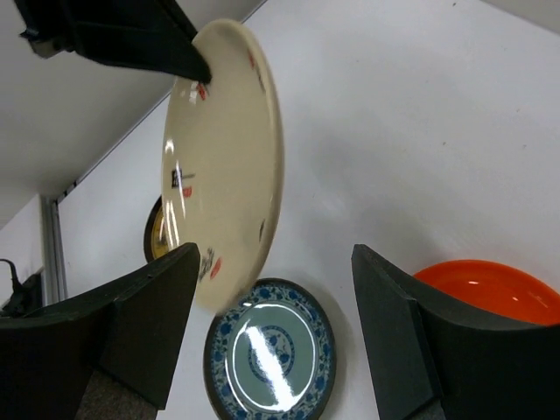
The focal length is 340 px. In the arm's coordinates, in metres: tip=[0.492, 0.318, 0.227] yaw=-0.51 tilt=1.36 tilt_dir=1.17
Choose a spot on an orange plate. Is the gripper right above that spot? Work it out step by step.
Orange plate: at (496, 288)
Where the gripper would land: (274, 251)
Offset right in the picture: about 0.096 m
Offset up in the picture: about 0.015 m (measured parallel to the ground, though from here the point appears below the landing spot)
Picture right, in the arm's axes = (cos(yaw), sin(yaw)) = (cos(-0.51), sin(-0.51)) = (0.873, -0.488)
Picture up, in the arm's axes = (-sin(yaw), cos(yaw)) = (0.488, 0.873)
Move = offset right * picture right + offset up * picture up = 0.096 * (0.873, -0.488) + 0.015 * (0.488, 0.873) = (0.091, -0.034) m
Goal = tip + move = (0.492, 0.318) + (0.091, -0.034) = (0.583, 0.284) m
Length of the move = sqrt(0.091^2 + (-0.034)^2) = 0.097 m
Lined up (within 0.02 m)? 0.097 >= 0.02, so no
